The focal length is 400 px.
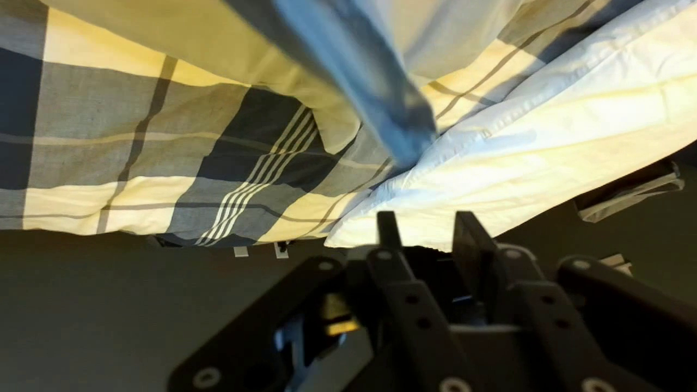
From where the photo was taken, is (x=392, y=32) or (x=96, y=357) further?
(x=96, y=357)

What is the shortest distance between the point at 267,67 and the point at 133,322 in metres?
1.62

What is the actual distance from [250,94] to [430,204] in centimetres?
31.7

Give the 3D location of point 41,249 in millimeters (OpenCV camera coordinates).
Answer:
(-1157, 194, 1491)

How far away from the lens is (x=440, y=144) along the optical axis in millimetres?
521

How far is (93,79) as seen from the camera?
305mm

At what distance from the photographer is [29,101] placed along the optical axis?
298mm

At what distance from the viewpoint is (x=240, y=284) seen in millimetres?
1913

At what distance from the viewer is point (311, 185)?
543mm

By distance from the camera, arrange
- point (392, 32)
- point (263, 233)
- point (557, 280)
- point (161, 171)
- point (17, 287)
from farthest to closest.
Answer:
point (17, 287) → point (263, 233) → point (161, 171) → point (392, 32) → point (557, 280)

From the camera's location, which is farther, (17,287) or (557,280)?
(17,287)

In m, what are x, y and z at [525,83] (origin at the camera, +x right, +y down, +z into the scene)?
(0.195, -0.129, 0.449)

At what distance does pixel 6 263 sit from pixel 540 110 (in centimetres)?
176.7

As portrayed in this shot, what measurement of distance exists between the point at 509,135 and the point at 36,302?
1698mm

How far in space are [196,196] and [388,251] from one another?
1.406 feet

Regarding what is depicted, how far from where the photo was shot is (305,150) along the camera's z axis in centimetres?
47.3

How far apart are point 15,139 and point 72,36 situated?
0.11 metres

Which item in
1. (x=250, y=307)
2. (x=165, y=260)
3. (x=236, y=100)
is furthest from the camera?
(x=165, y=260)

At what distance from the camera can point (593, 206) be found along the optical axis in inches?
65.62

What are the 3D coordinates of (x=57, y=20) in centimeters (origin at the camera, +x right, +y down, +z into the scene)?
(-19.1, -11.5, 26.1)

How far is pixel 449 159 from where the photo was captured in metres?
0.51

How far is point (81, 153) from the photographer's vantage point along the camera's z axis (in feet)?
1.19

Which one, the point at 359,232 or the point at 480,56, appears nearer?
the point at 480,56
